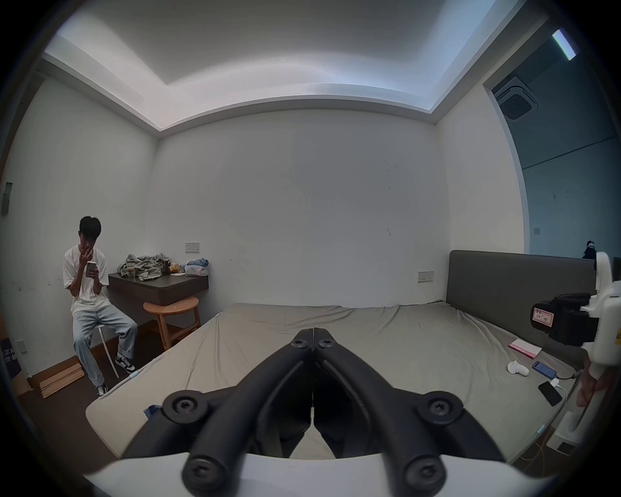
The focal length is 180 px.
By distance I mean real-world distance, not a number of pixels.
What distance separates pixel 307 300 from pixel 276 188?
99.0cm

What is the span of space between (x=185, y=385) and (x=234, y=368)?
9.44 inches

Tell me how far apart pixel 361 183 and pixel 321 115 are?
2.641 ft

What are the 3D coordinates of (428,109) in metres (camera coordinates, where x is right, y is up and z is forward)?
(1.222, 1.454, 1.281)

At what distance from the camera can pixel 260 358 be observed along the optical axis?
75.3cm

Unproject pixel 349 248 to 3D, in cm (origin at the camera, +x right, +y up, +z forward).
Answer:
(31.9, 0.6, 149.2)

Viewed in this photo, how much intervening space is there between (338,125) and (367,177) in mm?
597

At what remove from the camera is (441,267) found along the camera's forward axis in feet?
4.786

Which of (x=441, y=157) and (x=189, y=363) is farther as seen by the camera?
(x=441, y=157)

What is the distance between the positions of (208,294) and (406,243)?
73.89 inches

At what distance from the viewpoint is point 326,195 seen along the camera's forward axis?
4.885ft

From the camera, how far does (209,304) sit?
61.53 inches

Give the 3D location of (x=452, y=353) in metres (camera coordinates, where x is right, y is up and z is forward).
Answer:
(0.720, -0.531, 0.653)

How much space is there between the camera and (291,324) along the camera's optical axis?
1164mm

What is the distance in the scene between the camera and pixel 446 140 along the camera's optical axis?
1303mm

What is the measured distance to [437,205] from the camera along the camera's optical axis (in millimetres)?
1447

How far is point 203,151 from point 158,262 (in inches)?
46.97

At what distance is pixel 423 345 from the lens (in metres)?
0.801

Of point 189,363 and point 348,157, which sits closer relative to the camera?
point 189,363

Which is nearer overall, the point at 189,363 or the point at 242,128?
the point at 189,363

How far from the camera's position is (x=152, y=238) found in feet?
5.124
